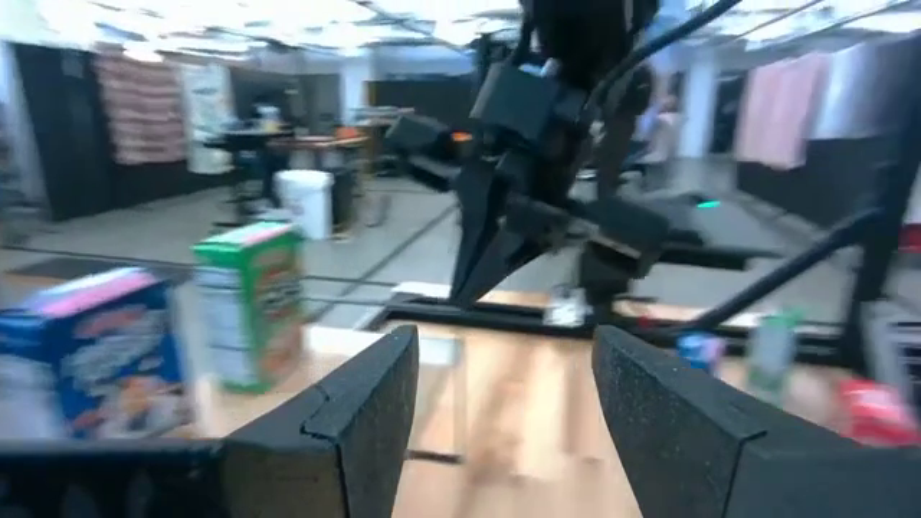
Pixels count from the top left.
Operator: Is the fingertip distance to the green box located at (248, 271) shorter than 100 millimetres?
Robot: No.
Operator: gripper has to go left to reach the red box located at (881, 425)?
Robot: No.
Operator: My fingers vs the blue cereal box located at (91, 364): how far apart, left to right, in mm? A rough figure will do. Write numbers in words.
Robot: Left: two hundred two millimetres.
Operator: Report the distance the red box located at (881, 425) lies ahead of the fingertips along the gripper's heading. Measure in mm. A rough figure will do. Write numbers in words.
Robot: Two hundred ten millimetres.
